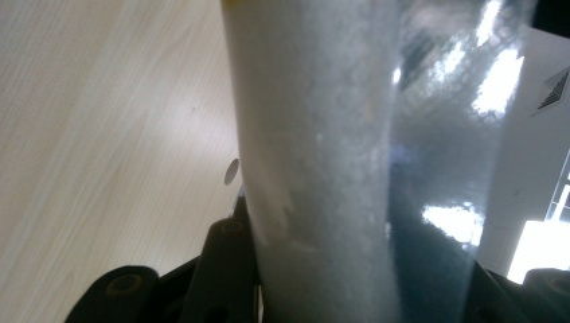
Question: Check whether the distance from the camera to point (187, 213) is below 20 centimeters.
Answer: No

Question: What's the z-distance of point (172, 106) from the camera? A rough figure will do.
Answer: Approx. 30 centimeters

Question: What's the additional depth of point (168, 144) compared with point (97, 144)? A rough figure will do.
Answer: Approx. 9 centimeters

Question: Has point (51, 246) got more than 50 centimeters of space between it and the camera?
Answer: No

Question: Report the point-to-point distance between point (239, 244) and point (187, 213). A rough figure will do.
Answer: Approx. 41 centimeters

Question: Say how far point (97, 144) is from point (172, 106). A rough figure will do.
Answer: Approx. 9 centimeters

